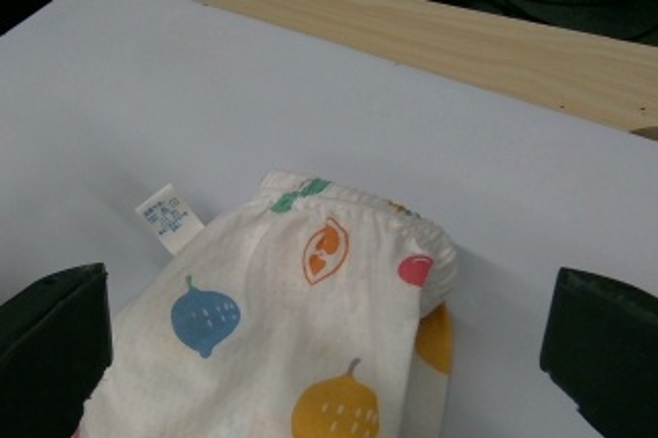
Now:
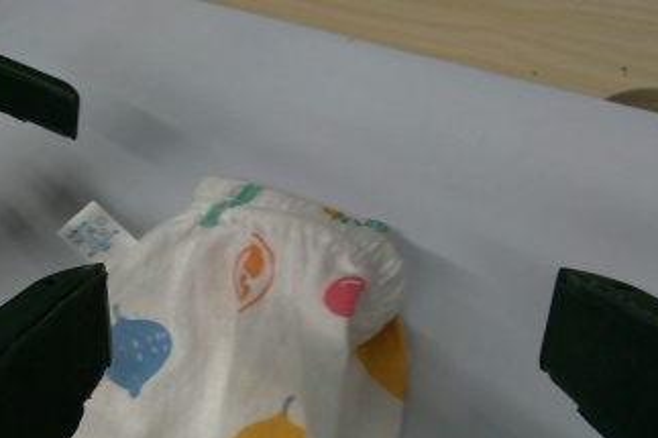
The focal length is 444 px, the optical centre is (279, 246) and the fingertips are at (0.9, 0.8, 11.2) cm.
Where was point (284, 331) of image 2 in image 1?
[355, 300]
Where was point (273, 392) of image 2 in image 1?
[342, 354]
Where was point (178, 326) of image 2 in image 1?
[247, 298]
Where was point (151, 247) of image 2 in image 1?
[225, 227]
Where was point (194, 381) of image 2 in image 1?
[260, 347]
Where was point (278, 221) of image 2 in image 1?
[350, 208]
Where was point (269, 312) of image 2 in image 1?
[343, 284]
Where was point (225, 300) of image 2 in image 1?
[292, 277]
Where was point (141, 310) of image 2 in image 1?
[211, 283]
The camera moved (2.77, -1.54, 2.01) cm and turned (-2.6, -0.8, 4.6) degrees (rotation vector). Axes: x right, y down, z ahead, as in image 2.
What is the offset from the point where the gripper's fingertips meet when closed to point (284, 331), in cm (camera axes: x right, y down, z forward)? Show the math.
Same point in image 1: (355, 300)
Lens distortion: small
Corrected for the turn = (355, 300) rotated by (2.6, 0.8, -4.6) degrees = (364, 273)
Parallax in x = 364 − 284 = 80 px
Pixels from centre = 364 − 279 = 85 px
Depth = (focal length × move right − pixels from centre × move ahead) / parallax = (444 × 2.77 − 85 × 2.01) / 80 = (1229.88 − 170.85) / 80 = 1059.03 / 80 = 13.2 cm
Right of the camera = (x − centre x) × depth / focal length = (284 − 279) × 13.2 / 444 = 0.1 cm
Down from the camera = (y − centre y) × depth / focal length = (331 − 246) × 13.2 / 444 = 2.5 cm
Offset = (right, down, depth) − fingertips = (0.1, 2.5, 13.2) − (0.9, 0.8, 11.2) = (-0.8, 1.7, 2.0) cm
Between the fingers? no
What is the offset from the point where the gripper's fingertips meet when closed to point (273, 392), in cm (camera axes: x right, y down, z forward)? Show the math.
Same point in image 1: (342, 354)
Lens distortion: small
Corrected for the turn = (342, 354) rotated by (2.6, 0.8, -4.6) degrees = (355, 328)
Parallax in x = 355 − 273 = 82 px
Pixels from centre = 355 − 279 = 76 px
Depth = (focal length × move right − pixels from centre × move ahead) / parallax = (444 × 2.77 − 76 × 2.01) / 82 = (1229.88 − 152.76) / 82 = 1077.12 / 82 = 13.1 cm
Right of the camera = (x − centre x) × depth / focal length = (273 − 279) × 13.1 / 444 = -0.2 cm
Down from the camera = (y − centre y) × depth / focal length = (392 − 246) × 13.1 / 444 = 4.3 cm
Offset = (right, down, depth) − fingertips = (-0.2, 4.3, 13.1) − (0.9, 0.8, 11.2) = (-1.1, 3.5, 1.9) cm
Between the fingers? no
